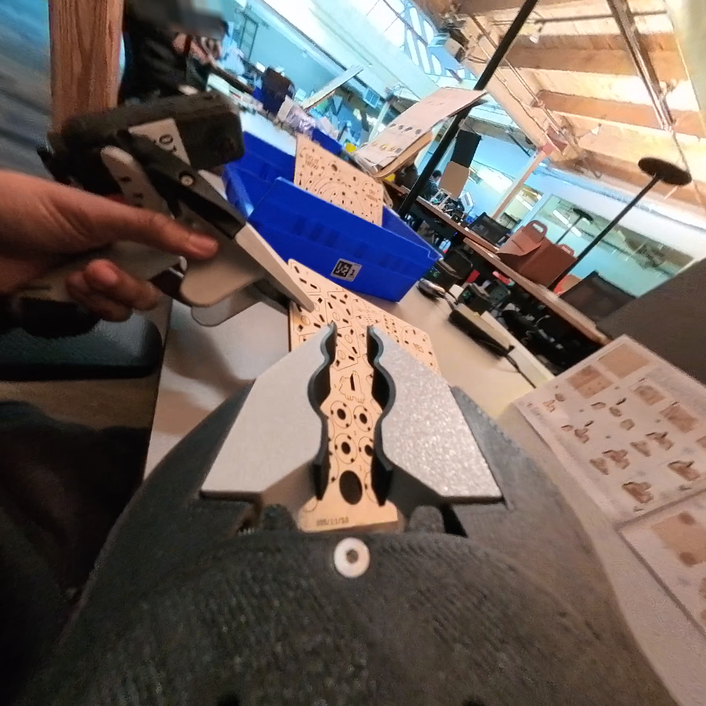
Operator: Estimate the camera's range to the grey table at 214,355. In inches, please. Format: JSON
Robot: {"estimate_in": 8.9}
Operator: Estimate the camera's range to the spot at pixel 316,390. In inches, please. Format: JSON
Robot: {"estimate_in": 3.8}
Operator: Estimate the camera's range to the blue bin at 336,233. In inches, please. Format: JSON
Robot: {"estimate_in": 14.7}
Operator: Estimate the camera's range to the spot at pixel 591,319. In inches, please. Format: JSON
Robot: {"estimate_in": 86.1}
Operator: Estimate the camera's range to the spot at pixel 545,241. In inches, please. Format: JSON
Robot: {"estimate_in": 79.3}
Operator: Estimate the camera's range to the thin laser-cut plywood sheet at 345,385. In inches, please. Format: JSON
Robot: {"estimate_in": 7.9}
